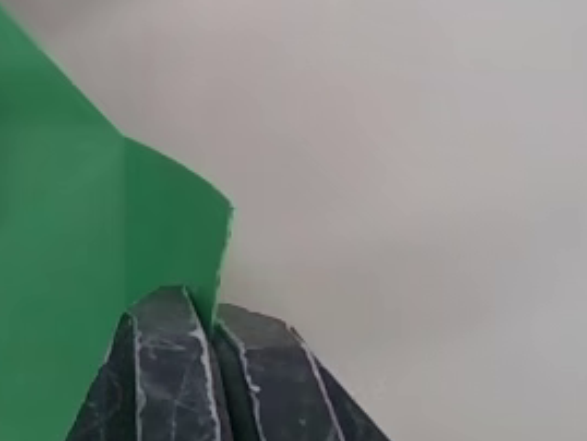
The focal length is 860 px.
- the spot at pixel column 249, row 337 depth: 0.079 meters.
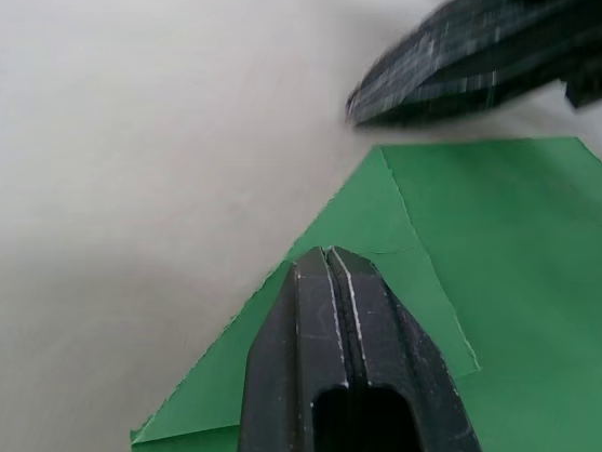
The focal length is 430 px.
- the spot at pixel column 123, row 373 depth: 0.083 meters.
